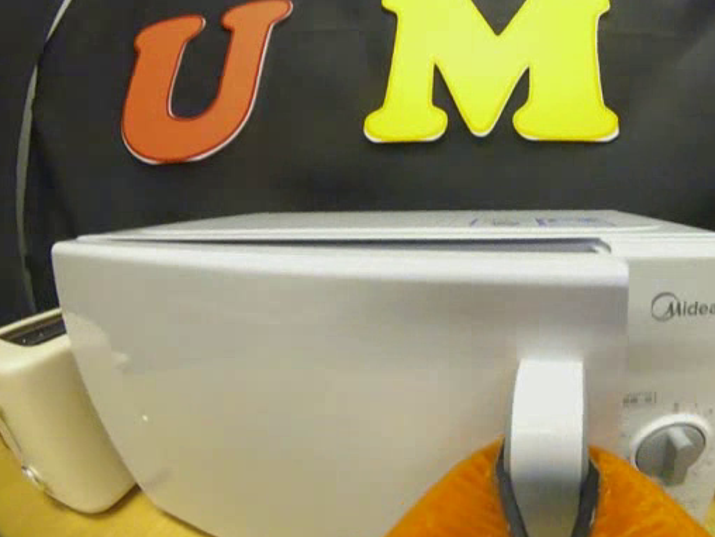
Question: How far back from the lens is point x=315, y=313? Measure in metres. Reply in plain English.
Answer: Around 0.144 meters.

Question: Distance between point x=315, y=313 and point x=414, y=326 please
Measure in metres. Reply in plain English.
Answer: Best guess: 0.033 meters.

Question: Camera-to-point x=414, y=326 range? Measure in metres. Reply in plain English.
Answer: Estimated at 0.132 meters.

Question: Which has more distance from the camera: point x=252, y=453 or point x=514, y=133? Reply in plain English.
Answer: Point x=514, y=133 is deeper.

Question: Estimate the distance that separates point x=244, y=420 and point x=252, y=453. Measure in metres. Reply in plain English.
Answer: Roughly 0.019 meters in a straight line.

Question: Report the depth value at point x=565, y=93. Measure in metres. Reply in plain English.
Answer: That's 0.506 meters.

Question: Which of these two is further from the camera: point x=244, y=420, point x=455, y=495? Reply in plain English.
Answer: That would be point x=244, y=420.

